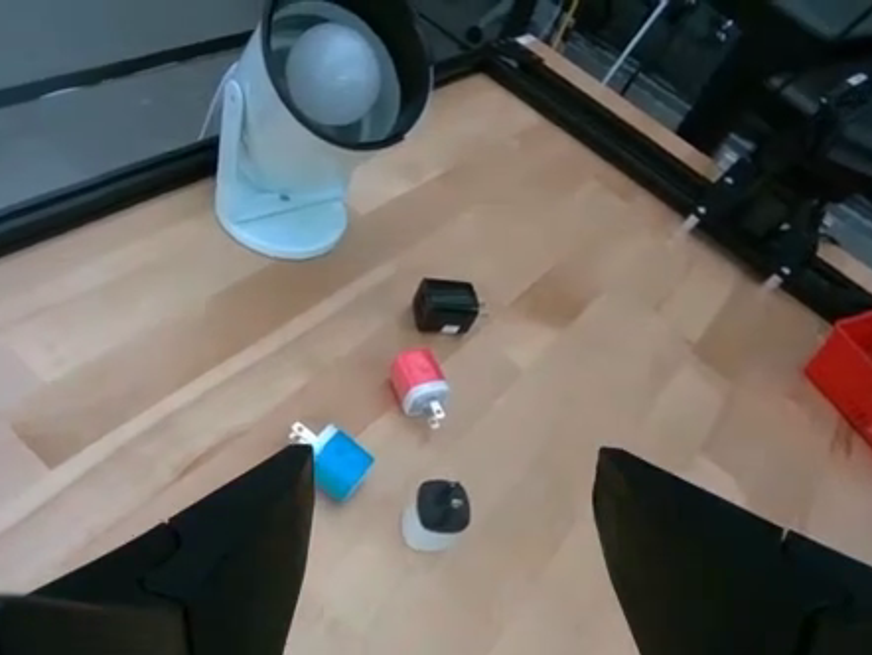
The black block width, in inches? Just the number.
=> 2.0
